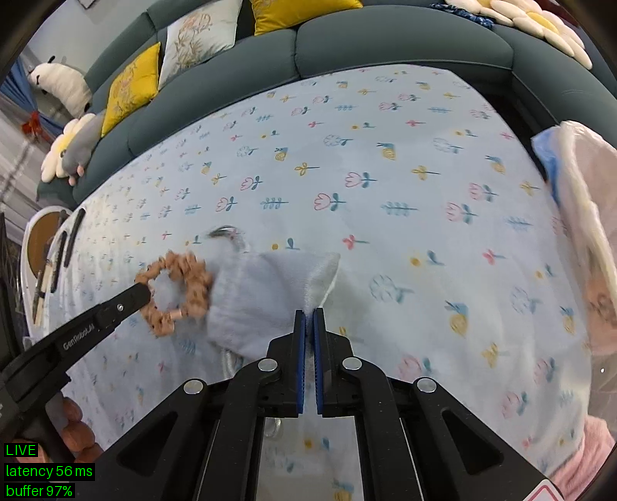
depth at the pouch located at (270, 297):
14.3 cm
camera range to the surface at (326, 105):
22.2 cm
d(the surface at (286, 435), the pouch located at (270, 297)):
9.2 cm
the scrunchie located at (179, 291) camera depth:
18.8 cm
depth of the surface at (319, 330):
10.0 cm
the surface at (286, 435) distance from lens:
12.1 cm
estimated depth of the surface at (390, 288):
13.9 cm
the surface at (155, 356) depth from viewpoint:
17.1 cm
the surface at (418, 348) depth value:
12.1 cm
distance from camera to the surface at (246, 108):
26.8 cm
